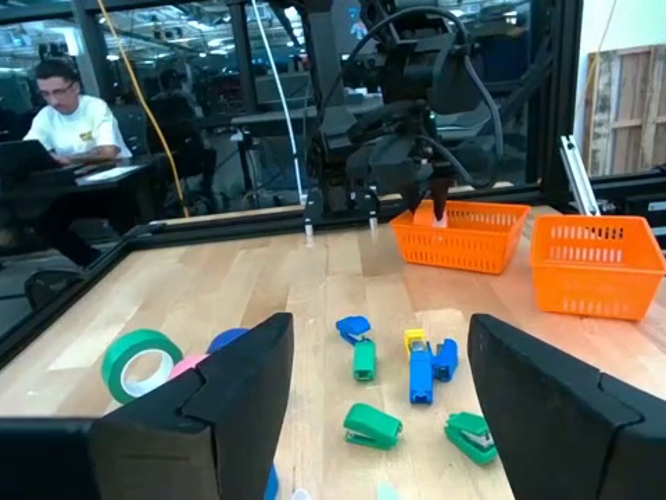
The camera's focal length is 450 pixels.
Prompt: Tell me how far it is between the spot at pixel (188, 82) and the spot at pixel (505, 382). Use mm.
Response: Estimated: 3191 mm.

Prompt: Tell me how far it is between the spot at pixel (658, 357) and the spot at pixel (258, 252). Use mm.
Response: Estimated: 524 mm.

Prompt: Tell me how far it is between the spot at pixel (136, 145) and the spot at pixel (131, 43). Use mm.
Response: Estimated: 772 mm.

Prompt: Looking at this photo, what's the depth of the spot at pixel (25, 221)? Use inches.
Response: I'd say 80 in.

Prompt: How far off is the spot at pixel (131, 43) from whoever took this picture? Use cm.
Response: 288 cm, roughly.

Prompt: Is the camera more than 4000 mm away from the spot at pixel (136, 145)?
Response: no

